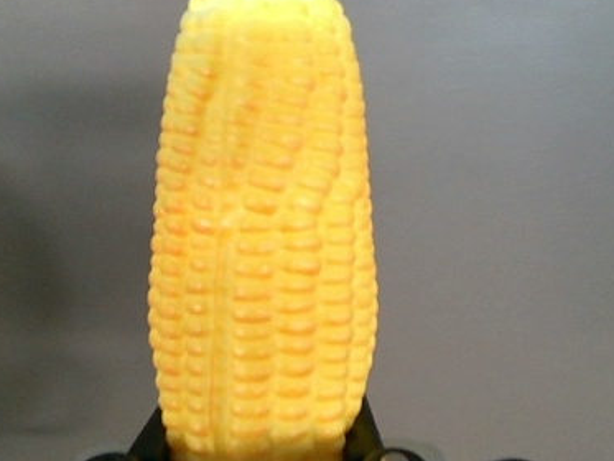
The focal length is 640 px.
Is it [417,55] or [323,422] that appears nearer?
[323,422]

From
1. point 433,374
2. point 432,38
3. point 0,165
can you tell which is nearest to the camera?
point 432,38

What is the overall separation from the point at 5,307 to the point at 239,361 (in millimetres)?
363

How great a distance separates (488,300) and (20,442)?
33.9cm

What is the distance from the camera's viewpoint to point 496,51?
0.377 meters

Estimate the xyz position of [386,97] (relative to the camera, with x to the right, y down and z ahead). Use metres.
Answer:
(0.049, -0.082, 0.387)

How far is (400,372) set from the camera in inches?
17.22

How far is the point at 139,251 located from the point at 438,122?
0.685 feet

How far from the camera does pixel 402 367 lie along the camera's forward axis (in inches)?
17.18

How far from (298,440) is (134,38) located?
1.035ft

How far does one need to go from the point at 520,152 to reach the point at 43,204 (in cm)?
30.6

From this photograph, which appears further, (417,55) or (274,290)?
(417,55)

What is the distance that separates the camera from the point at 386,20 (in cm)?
37.4

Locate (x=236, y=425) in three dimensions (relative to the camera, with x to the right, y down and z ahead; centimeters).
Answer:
(-1.4, 3.7, 12.6)

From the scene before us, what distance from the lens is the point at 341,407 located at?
12.9 cm

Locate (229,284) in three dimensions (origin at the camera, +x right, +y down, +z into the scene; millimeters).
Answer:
(-15, 10, 122)

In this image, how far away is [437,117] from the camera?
389mm

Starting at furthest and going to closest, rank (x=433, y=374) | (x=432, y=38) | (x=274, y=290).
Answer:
(x=433, y=374), (x=432, y=38), (x=274, y=290)

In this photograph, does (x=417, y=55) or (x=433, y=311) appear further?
(x=433, y=311)

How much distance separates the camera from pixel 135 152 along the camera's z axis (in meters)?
0.400

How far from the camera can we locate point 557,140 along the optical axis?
1.283 ft

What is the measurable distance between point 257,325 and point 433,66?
0.297 meters

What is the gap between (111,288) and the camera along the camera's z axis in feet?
1.400
